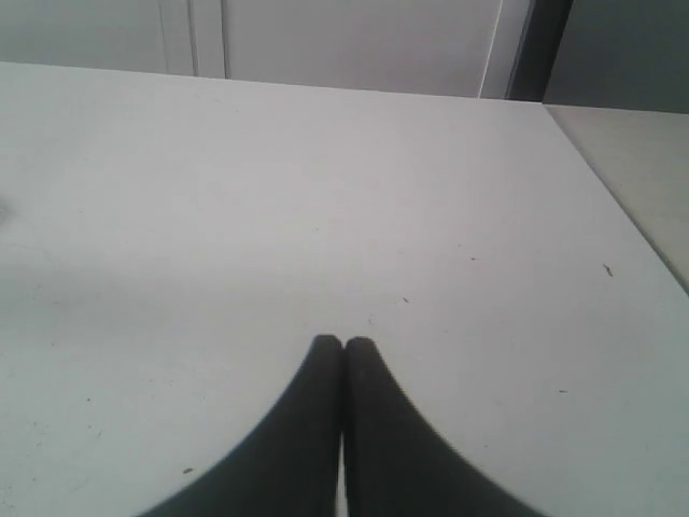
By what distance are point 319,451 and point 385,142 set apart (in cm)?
52.4

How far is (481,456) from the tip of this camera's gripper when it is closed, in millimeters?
196

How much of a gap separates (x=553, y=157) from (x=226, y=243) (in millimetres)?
366

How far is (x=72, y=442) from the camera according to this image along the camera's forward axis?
10.76 inches

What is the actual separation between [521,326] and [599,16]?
0.82 m

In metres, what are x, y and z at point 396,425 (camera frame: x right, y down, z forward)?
(0.008, 0.029, 0.081)

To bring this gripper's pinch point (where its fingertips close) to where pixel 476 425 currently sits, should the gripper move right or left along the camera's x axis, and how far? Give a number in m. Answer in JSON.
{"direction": "right", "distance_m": 0.074}

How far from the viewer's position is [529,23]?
1040mm

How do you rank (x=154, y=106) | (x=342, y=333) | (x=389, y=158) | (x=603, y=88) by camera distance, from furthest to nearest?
(x=603, y=88), (x=154, y=106), (x=389, y=158), (x=342, y=333)

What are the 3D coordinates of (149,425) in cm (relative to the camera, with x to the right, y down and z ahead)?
(-10.3, 10.1, 28.4)

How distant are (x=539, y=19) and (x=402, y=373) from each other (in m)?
0.93

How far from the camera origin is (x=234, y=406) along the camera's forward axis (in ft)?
0.97

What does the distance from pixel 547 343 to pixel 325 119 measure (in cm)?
37.4

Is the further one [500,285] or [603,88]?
[603,88]

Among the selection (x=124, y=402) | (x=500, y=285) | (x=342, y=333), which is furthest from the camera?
(x=500, y=285)

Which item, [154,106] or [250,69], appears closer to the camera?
[154,106]

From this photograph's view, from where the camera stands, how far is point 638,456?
288 mm

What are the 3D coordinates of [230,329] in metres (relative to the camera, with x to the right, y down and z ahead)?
(-0.072, 0.060, 0.343)

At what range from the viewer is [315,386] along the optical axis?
9.2 cm

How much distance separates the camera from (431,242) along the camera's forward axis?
0.43 metres

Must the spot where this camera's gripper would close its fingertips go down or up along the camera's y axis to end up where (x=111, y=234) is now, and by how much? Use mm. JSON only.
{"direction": "up", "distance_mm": 34}

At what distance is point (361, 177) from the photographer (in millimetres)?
513

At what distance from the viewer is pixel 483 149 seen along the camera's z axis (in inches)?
22.89

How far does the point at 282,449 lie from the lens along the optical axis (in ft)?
0.24

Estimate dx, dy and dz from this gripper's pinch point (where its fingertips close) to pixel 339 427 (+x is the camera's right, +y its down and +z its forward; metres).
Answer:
(0.000, 0.002, -0.025)

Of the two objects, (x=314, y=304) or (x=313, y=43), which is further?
(x=313, y=43)

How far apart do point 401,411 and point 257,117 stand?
558 mm
